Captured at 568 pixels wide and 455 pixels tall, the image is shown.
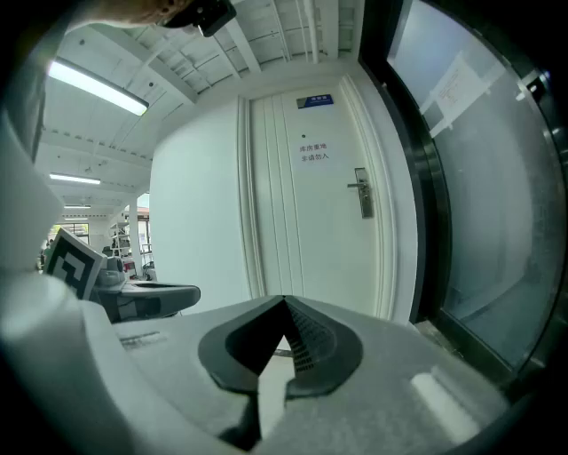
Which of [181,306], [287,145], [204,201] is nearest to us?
[181,306]

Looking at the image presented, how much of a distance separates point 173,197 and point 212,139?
693 millimetres

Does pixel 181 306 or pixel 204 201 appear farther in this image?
pixel 204 201

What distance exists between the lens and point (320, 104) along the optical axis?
817mm

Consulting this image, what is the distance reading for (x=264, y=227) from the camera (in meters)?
0.922

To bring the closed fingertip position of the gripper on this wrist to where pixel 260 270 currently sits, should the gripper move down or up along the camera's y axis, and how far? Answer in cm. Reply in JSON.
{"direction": "down", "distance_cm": 25.1}

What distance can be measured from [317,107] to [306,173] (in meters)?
0.595

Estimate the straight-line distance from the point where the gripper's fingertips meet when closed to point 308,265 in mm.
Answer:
791

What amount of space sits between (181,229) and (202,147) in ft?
2.634

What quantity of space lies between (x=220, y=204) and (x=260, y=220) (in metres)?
0.351

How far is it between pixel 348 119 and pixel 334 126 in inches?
5.26

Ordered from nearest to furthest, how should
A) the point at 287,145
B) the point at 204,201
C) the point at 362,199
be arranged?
the point at 362,199 → the point at 287,145 → the point at 204,201

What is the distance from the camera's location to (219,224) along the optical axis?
97.1 centimetres

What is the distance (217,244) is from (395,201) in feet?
4.205

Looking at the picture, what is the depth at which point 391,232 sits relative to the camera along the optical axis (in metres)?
0.690

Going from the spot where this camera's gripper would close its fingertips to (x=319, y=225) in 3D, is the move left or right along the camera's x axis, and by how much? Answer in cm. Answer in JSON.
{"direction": "right", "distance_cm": 23.2}

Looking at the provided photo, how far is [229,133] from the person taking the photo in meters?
0.958

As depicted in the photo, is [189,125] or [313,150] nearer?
[313,150]

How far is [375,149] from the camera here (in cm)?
69.9

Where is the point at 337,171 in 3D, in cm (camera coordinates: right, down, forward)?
(34.8, -37.2, 80.7)

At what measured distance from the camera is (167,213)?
114.0 cm

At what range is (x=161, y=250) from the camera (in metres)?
1.177

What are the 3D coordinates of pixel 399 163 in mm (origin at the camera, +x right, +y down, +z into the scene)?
(762, -428, 673)

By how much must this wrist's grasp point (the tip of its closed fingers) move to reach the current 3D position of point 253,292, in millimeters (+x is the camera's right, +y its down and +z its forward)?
(-223, 427, 811)

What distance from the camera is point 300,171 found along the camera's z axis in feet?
2.833

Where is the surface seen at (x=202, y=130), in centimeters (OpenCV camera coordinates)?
(-81.7, -97.5, 104.0)

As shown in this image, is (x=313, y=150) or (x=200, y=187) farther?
(x=200, y=187)
